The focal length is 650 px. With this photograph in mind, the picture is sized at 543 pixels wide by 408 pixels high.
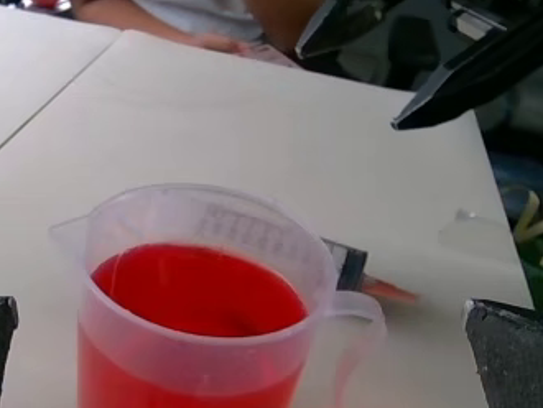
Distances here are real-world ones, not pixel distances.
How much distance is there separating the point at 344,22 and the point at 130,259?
0.15m

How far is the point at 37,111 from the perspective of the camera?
522 mm

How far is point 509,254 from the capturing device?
1.582ft

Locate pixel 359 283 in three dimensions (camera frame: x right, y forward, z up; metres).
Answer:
(0.049, 0.377, -0.046)

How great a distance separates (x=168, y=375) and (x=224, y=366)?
0.02m

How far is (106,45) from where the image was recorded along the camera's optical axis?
70.0cm

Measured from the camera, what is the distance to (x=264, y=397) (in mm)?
223

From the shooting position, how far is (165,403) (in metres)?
0.21

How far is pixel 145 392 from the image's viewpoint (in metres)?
0.21

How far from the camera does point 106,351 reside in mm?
206

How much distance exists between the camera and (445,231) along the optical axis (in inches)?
19.28

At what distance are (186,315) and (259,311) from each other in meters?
0.03

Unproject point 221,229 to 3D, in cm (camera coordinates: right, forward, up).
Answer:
(-2.1, 27.1, -1.1)

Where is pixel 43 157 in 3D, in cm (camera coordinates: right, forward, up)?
(-16.5, 45.9, 3.5)

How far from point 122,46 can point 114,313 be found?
56.2 centimetres

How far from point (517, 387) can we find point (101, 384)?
0.16 meters

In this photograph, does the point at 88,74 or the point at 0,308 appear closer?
the point at 0,308

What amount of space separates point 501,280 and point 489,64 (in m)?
0.21

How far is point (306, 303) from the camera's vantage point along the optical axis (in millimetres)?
245
